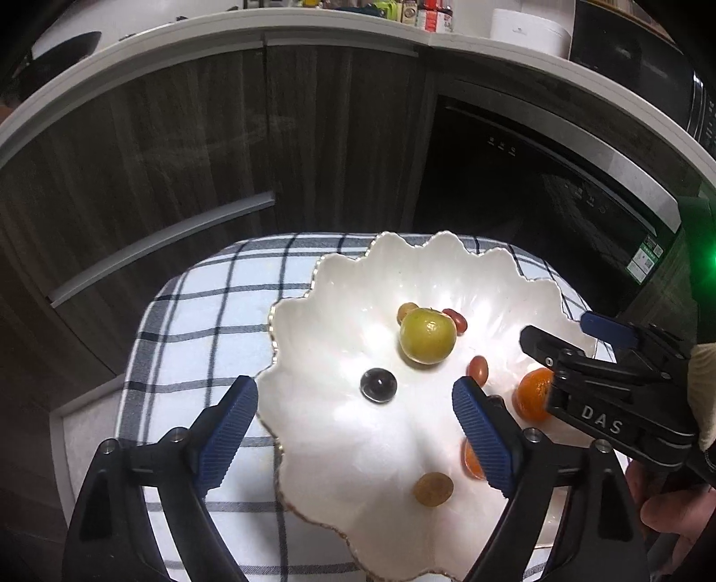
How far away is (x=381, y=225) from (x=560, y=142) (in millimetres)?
560

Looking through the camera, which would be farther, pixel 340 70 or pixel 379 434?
pixel 340 70

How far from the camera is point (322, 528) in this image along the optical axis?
0.472ft

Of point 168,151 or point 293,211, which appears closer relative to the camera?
point 168,151

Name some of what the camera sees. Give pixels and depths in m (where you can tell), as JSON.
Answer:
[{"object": "green apple", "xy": [427, 335], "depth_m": 0.202}, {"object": "white scalloped bowl", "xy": [339, 278], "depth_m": 0.226}, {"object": "brownish grape", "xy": [432, 489], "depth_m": 0.145}, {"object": "checked cloth", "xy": [196, 323], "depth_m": 0.243}, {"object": "orange", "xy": [534, 394], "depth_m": 0.180}, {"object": "white countertop", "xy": [268, 32]}]

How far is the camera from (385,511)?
14.3 cm

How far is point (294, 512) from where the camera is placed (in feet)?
0.336

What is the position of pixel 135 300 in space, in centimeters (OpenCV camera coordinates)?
(-49.3, -1.0, 47.4)

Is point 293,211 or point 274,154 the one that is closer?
point 274,154

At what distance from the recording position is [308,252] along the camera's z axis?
322 millimetres

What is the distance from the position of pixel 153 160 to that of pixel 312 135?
0.314 m

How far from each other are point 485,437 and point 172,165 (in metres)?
0.545

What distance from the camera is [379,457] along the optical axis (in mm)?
179

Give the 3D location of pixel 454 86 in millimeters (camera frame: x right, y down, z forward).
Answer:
(226, -492, 443)

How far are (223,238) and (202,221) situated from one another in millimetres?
67

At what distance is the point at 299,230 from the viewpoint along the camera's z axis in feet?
2.115

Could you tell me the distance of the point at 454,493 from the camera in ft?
0.520

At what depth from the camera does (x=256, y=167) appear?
46.6 cm
